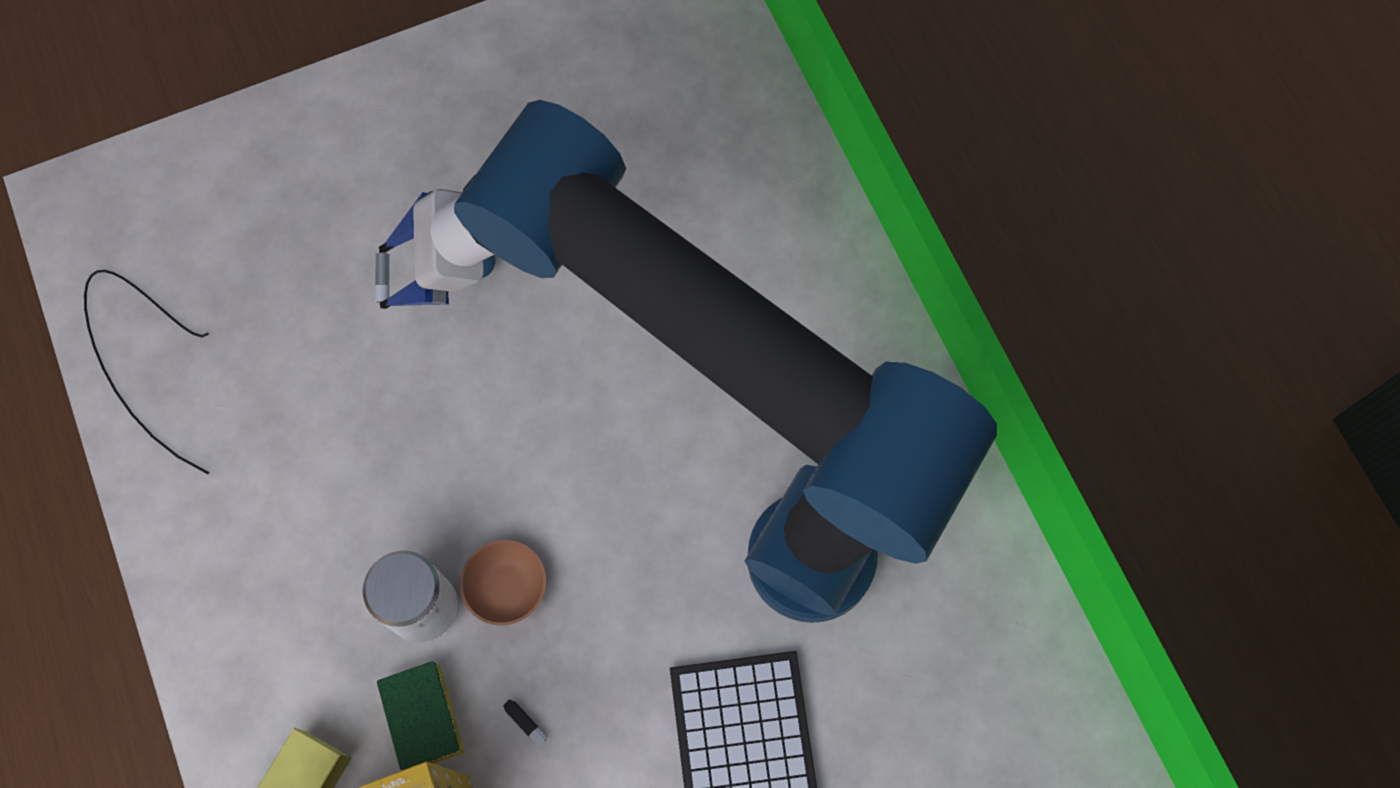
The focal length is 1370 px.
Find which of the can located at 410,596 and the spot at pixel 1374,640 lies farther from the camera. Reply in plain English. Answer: The spot at pixel 1374,640, it's more distant.
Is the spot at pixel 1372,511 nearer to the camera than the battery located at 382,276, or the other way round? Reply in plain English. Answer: I'd say the battery located at 382,276.
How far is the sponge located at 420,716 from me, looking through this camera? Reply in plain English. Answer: Around 1.35 m.
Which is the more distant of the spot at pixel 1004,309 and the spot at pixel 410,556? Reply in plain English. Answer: The spot at pixel 1004,309 is farther.
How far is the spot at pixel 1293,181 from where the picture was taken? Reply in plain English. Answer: 2.34 m.
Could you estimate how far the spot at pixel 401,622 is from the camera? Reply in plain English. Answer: It's 1.30 m away.
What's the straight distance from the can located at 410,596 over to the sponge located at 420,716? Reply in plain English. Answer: Around 0.13 m, point to point.
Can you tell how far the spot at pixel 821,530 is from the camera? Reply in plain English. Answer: It's about 1.15 m away.
